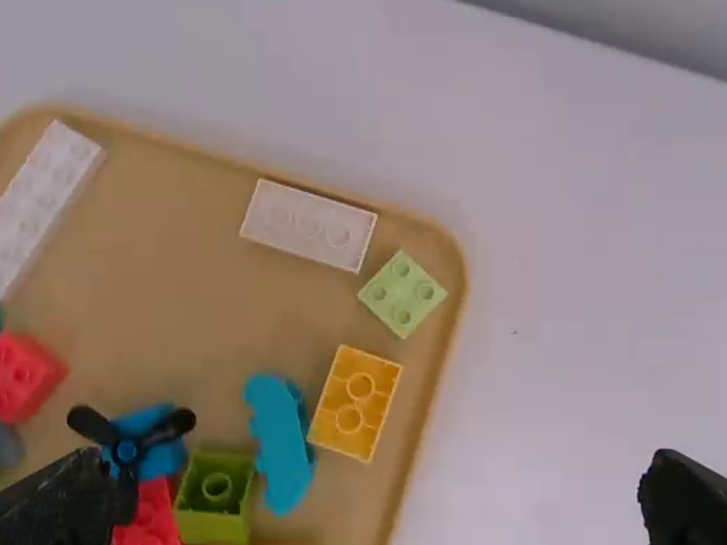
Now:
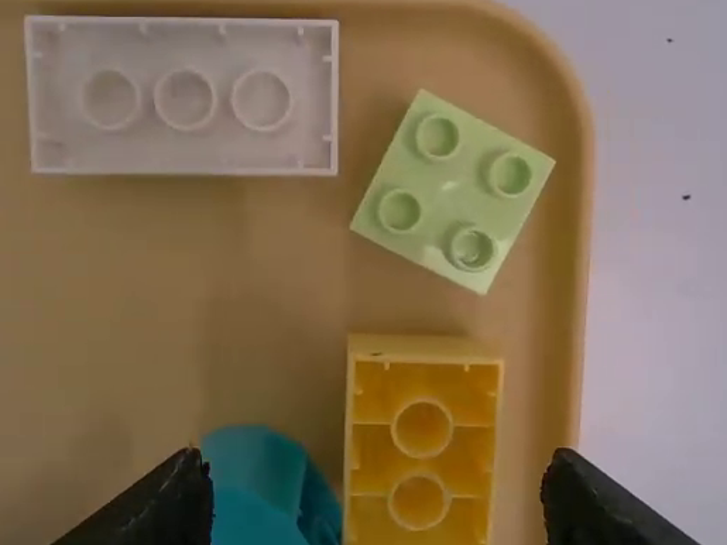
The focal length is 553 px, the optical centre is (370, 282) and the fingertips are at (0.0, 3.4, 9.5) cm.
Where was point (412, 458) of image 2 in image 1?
[352, 399]
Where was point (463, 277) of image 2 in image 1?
[396, 329]
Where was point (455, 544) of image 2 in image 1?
[359, 446]
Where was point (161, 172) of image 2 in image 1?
[288, 250]
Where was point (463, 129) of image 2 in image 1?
[412, 269]
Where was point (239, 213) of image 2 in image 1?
[312, 277]
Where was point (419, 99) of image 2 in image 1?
[399, 253]
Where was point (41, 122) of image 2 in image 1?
[249, 217]
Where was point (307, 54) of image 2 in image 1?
[362, 224]
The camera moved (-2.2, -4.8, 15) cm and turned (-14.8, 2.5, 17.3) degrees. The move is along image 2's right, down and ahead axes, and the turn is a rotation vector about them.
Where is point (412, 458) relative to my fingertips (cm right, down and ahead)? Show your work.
Match in image 1: (352, 399)
Lens distortion: small
Without the rotation = (352, 399) rotated by (14.8, -2.5, -17.3) degrees = (342, 260)
Parallax in y = 260 - 458 = -198 px
Pixels from centre = 260 - 282 = -22 px
Depth = (focal length · move down - pixels from centre · move ahead) / parallax = (553 · (-4.8) - (-22) · 15) / (-198) = (-2654.4 - (-330)) / (-198) = -2324.4 / (-198) = 11.7 cm
Right of the camera = (x - centre x) · depth / focal length = (412 - 370) · 11.7 / 553 = 0.9 cm
Down from the camera = (y - centre y) · depth / focal length = (458 - 282) · 11.7 / 553 = 3.7 cm
From the fingertips = (right, down, depth) - fingertips = (0.9, 3.7, 11.7) - (0.0, 3.4, 9.5) = (0.9, 0.3, 2.2) cm
Between the fingers? no
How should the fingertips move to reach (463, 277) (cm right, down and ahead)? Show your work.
Match in image 1: (396, 329)
Lens distortion: small
Without the rotation = (396, 329) rotated by (14.8, -2.5, -17.3) degrees = (364, 181)
Parallax in x = 364 - 463 = -99 px
Pixels from centre = 364 - 370 = -6 px
Depth = (focal length · move right - pixels from centre · move ahead) / parallax = (553 · (-2.2) - (-6) · 15) / (-99) = (-1216.6 - (-90)) / (-99) = -1126.6 / (-99) = 11.4 cm
Right of the camera = (x - centre x) · depth / focal length = (463 - 370) · 11.4 / 553 = 1.9 cm
Down from the camera = (y - centre y) · depth / focal length = (277 - 282) · 11.4 / 553 = -0.1 cm
From the fingertips = (right, down, depth) - fingertips = (1.9, -0.1, 11.4) - (0.0, 3.4, 9.5) = (1.9, -3.5, 1.9) cm
Between the fingers? no
